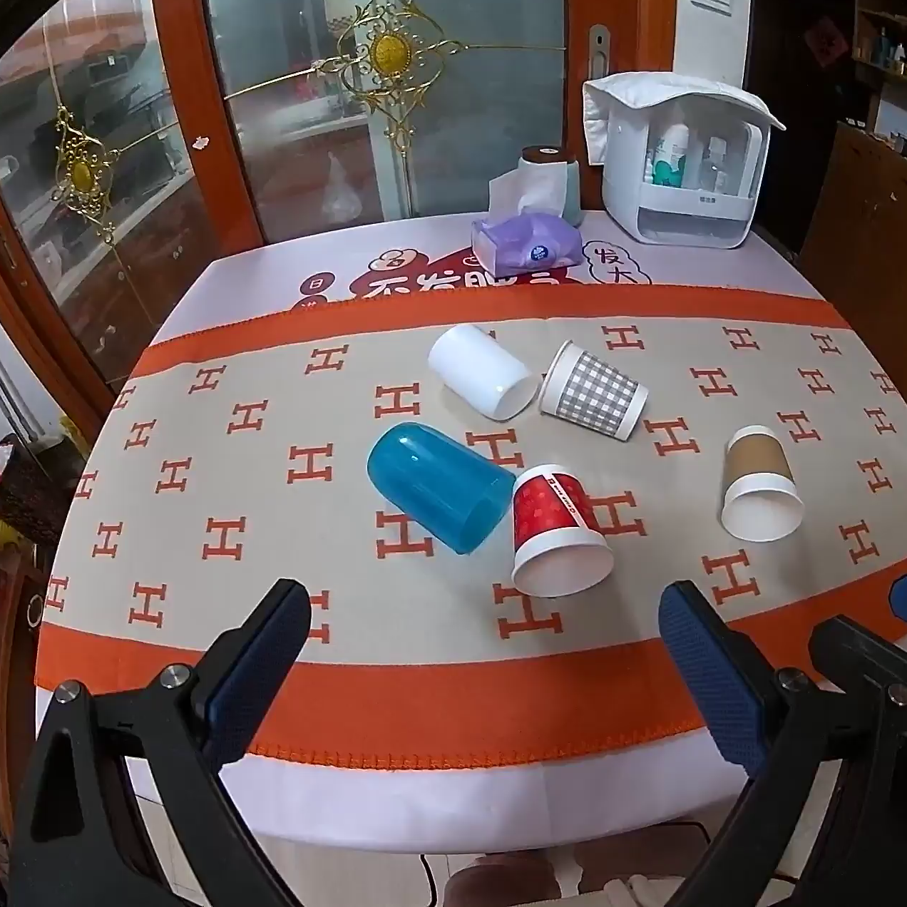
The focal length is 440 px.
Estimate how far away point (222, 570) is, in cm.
32.4
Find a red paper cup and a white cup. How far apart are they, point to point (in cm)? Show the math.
Red paper cup: at (557, 533), depth ≈ 26.7 cm
White cup: at (482, 371), depth ≈ 37.6 cm
Gap across the image ≈ 13.2 cm
Depth gap = 37.6 - 26.7 = 10.9 cm
Distance = √(gap across the image² + depth gap²) = √(13.2² + 10.9²) = 17.1 cm
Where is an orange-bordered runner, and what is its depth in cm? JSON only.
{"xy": [411, 694], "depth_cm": 26.9}
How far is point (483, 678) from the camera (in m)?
0.275
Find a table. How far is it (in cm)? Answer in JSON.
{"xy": [411, 801], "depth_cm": 22.4}
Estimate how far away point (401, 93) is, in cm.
52.6
